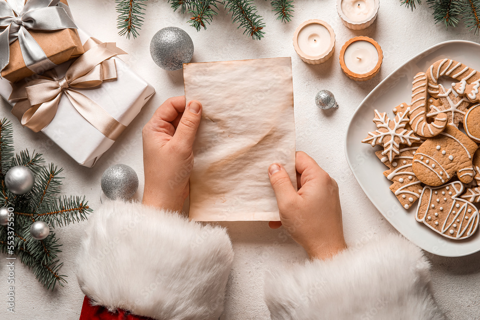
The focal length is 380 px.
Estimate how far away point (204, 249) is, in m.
0.469
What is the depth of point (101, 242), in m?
0.463
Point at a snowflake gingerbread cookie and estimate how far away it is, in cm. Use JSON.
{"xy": [390, 133], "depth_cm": 51.0}
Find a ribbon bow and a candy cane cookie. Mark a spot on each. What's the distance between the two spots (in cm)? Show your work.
Ribbon bow: pixel (74, 78), depth ≈ 52.8 cm
Candy cane cookie: pixel (422, 110), depth ≈ 50.2 cm
Difference across the image ≈ 46.9 cm
Depth difference = 52.8 - 50.2 = 2.6 cm
Total distance = sqrt(difference across the image^2 + depth difference^2) = sqrt(46.9^2 + 2.6^2) = 47.0 cm
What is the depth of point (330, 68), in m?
0.557
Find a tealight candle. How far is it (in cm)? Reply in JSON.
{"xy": [314, 41], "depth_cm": 54.2}
